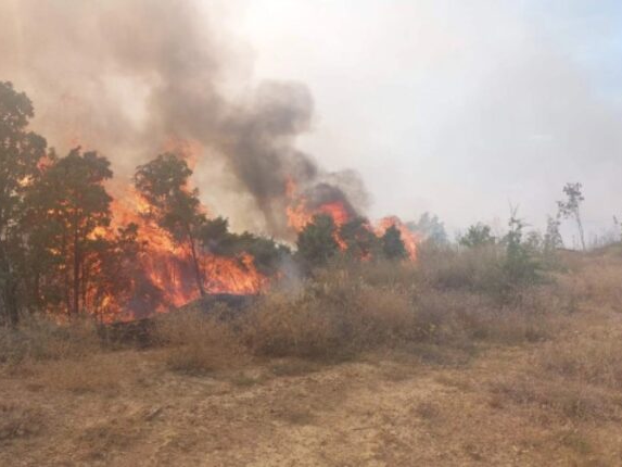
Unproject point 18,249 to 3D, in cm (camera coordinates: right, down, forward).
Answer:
(-992, 54, 1643)

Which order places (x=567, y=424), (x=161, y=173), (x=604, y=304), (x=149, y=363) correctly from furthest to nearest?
1. (x=161, y=173)
2. (x=604, y=304)
3. (x=149, y=363)
4. (x=567, y=424)

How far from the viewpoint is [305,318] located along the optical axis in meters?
8.68

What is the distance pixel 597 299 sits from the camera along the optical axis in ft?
41.1

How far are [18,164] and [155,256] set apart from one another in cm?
1021

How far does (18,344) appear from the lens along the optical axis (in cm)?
792

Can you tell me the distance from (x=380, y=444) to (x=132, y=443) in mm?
2547

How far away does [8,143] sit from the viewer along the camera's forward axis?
53.8 ft

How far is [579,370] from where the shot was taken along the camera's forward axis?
7295 millimetres

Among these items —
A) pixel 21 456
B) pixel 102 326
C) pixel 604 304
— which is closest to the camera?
pixel 21 456

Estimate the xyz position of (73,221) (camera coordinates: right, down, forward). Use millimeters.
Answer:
(-8497, -442, 17393)

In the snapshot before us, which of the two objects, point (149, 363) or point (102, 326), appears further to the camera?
point (102, 326)

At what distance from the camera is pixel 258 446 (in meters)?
5.10

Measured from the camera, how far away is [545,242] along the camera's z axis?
1714 cm

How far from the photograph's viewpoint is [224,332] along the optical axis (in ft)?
28.0

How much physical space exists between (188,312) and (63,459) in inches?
190

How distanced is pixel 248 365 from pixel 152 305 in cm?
1830

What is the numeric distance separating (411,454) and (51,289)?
52.9 ft

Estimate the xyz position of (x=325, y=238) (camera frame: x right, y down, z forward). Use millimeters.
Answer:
(794, 291, 29164)

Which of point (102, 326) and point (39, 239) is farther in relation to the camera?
point (39, 239)

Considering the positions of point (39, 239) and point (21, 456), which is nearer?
point (21, 456)

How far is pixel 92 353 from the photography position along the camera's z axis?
822 centimetres

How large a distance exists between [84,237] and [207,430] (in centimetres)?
1438
